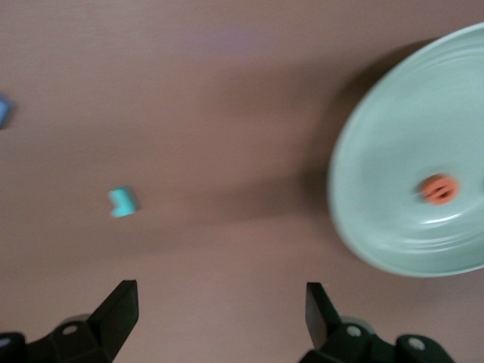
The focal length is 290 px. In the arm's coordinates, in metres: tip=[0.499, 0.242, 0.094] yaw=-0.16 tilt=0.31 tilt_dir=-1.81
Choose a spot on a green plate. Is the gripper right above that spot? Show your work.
Green plate: at (408, 190)
Going straight down, the gripper lands at: (232, 204)
Error right in the image ≈ 0.147 m
Error up in the image ≈ 0.016 m
Image right, in the arm's axes = (cos(yaw), sin(yaw)) = (cos(-0.16), sin(-0.16)) = (0.987, -0.159)
Image up, in the arm's axes = (-sin(yaw), cos(yaw)) = (0.159, 0.987)
Move = error right × image right + error up × image up = 0.147 × (0.987, -0.159) + 0.016 × (0.159, 0.987) = (0.148, -0.008) m
Goal = tip + move = (0.499, 0.242) + (0.148, -0.008) = (0.647, 0.234) m
Distance to move = √(0.148² + (-0.008)²) = 0.148 m
Lined up (within 0.02 m)? 0.148 ≥ 0.02, so no
